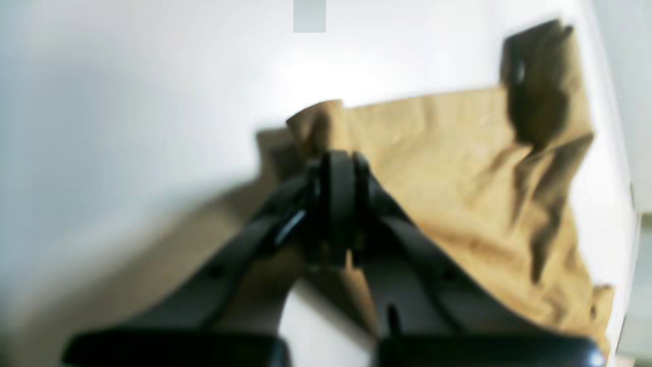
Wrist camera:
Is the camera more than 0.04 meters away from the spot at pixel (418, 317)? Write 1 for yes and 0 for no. 1
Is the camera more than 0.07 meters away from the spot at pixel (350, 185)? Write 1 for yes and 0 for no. 1
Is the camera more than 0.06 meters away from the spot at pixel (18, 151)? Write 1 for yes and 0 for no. 1
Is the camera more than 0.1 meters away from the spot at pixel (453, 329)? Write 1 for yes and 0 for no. 0
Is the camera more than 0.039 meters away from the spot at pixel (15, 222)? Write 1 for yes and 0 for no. 1
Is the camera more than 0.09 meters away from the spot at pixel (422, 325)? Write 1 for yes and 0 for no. 0
